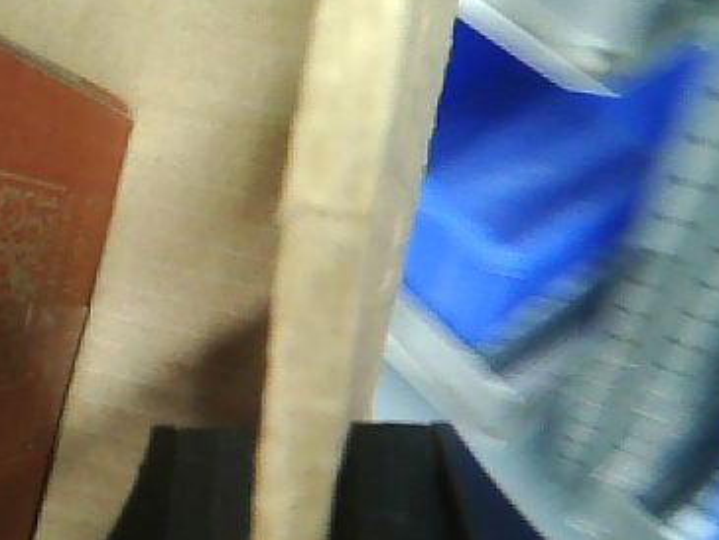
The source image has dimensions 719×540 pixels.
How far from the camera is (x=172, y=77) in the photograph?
0.270m

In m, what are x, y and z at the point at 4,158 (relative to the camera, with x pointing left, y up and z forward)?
(0.077, 0.024, 0.208)

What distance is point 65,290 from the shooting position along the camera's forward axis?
0.828 feet

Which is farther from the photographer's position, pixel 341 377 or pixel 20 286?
pixel 20 286

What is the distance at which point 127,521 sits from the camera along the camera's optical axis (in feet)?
0.311

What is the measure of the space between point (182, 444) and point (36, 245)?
14.2 centimetres

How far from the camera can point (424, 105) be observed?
4.72 inches

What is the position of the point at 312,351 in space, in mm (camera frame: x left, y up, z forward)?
(4, -7, 86)

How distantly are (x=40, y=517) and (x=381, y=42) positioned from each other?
227mm

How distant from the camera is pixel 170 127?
0.270 meters

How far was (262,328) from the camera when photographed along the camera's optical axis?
0.888 feet

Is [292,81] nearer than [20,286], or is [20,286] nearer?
[20,286]

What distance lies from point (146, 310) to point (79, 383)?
0.028m

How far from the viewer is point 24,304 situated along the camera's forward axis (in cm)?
23.3

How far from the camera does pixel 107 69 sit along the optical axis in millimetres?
271

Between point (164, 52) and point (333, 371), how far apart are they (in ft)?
0.667

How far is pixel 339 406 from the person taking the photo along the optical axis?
0.089 meters

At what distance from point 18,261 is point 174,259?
53mm

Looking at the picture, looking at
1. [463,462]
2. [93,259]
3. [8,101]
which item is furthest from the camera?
[93,259]

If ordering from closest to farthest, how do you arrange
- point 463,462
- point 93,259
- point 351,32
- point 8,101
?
point 351,32 < point 463,462 < point 8,101 < point 93,259

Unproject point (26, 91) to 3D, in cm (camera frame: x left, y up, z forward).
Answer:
(7.3, 3.9, 21.0)

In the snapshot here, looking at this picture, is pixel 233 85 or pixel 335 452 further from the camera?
pixel 233 85

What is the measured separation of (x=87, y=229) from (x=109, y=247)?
15 millimetres
